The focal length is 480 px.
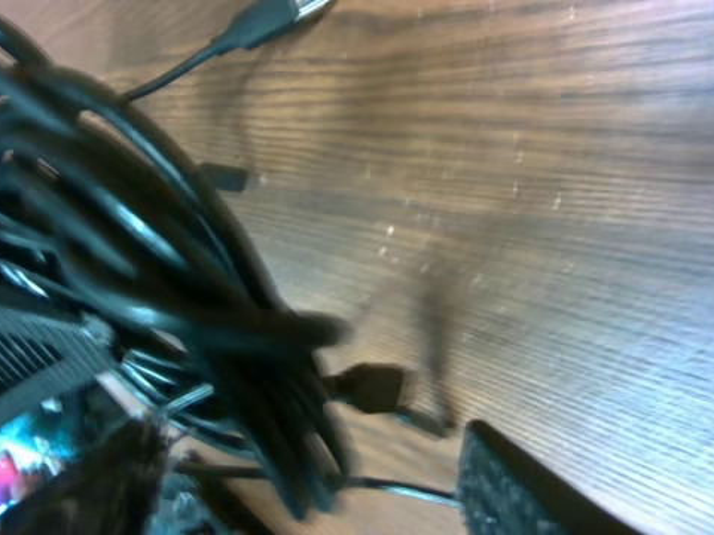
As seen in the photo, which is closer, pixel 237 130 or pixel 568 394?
pixel 568 394

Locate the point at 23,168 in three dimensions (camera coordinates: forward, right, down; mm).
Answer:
(104, -76, -23)

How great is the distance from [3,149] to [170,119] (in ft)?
0.611

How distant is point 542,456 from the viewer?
0.567 feet

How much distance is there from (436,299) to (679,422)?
79mm

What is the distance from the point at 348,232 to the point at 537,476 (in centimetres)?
14.2

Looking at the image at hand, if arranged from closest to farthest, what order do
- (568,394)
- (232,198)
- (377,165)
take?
(568,394)
(377,165)
(232,198)

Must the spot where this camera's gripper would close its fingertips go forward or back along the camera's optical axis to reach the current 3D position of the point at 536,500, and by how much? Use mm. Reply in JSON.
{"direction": "back", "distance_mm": 26}

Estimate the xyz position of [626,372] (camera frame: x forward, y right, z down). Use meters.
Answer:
(0.142, 0.076, 0.030)

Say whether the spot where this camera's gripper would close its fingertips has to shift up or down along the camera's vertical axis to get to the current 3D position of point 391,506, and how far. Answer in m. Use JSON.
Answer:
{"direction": "down", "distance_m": 0.089}

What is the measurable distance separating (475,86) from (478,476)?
0.350 ft

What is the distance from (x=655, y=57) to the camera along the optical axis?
11.3cm

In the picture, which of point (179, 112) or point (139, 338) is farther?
point (179, 112)

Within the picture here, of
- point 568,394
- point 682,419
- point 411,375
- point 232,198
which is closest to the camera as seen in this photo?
point 682,419

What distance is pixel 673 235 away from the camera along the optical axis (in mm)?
122

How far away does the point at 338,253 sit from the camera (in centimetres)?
21.2

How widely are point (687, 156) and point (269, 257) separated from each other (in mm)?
184

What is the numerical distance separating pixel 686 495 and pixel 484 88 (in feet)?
0.422

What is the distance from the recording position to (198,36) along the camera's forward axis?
0.754 ft

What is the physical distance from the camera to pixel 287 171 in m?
0.217

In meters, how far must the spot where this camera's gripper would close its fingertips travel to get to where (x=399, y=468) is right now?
0.156

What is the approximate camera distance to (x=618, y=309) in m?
0.138

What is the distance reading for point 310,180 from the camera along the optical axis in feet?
0.685

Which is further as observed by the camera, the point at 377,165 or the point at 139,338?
the point at 377,165

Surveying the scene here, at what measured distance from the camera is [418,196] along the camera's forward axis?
0.172 m

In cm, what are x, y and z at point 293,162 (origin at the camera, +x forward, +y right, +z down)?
(21.3, -2.8, -4.7)

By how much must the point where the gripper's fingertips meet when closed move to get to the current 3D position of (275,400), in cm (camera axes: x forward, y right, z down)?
(2.0, -1.2, -0.3)
